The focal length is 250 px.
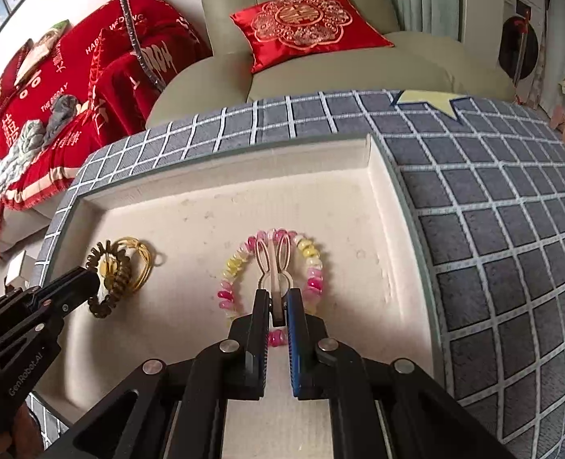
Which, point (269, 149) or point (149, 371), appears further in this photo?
point (269, 149)

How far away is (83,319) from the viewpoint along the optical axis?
155 mm

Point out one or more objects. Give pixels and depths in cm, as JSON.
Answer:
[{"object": "pale clip", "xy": [276, 272], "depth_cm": 14.3}]

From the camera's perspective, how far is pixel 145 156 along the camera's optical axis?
0.879 feet

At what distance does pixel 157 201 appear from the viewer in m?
0.207

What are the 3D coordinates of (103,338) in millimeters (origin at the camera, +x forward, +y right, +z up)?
(142, -137, -84)

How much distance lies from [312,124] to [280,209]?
0.110 metres

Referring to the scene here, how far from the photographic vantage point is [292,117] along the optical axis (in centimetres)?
24.2

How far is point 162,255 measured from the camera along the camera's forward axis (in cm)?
17.2

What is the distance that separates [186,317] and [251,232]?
2.82 inches

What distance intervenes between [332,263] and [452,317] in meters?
0.084

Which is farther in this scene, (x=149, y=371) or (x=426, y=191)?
(x=426, y=191)

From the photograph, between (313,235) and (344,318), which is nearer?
(344,318)

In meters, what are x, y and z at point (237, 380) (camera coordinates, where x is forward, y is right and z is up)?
(0.062, -0.013, -0.044)

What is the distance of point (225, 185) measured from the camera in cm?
19.7

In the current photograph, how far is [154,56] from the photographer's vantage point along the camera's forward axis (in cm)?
68.1

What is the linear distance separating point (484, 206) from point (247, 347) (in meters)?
0.193

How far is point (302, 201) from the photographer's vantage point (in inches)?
6.91
